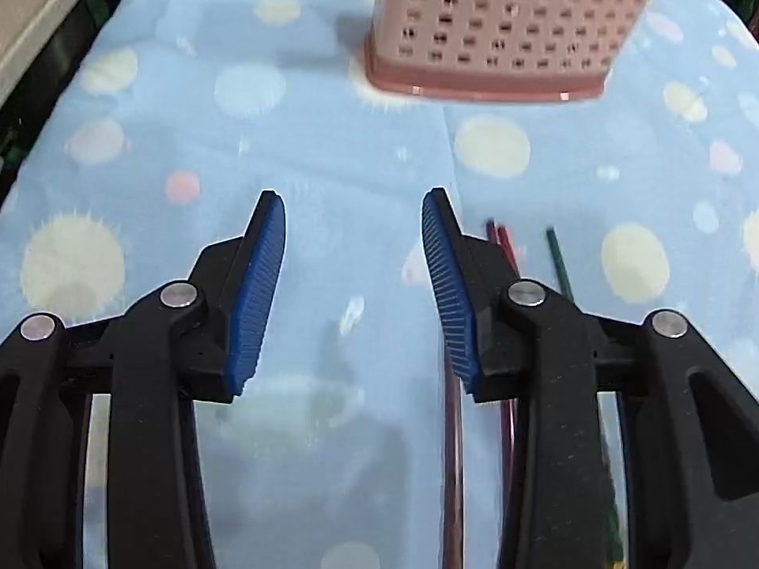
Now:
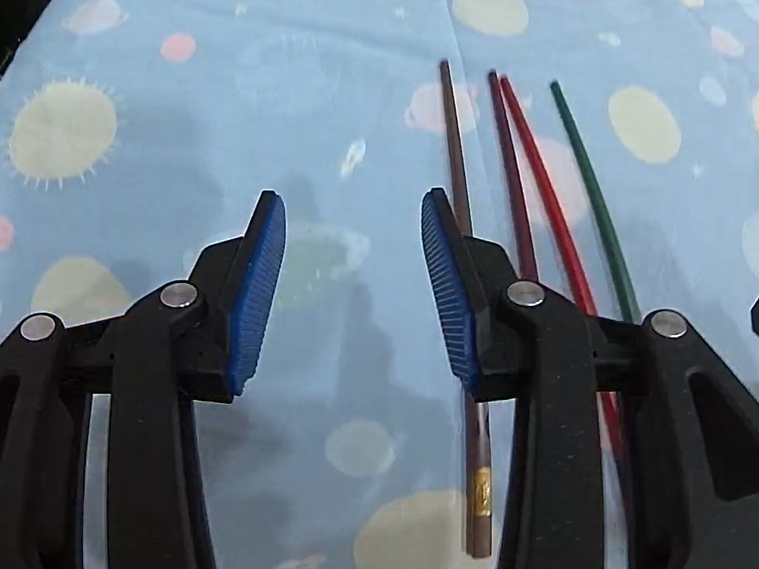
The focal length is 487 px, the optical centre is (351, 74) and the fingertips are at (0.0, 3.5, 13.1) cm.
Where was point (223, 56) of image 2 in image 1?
[226, 200]
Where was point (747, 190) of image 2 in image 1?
[729, 319]
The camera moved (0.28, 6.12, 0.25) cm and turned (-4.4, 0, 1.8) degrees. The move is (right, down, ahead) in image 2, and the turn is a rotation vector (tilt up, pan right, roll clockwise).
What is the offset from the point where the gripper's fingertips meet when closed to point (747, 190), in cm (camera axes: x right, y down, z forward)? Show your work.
In image 1: (729, 319)
Lens distortion: too large to triangulate
Depth by eye ≈ 21.7 cm
Right of the camera ≈ 24.1 cm
Down from the camera ≈ 7.1 cm
Offset = (right, down, depth) - fingertips = (24.1, 7.1, 21.7) - (0.0, 3.5, 13.1) = (24.1, 3.6, 8.6) cm
Would the fingertips close on that exact spot? no
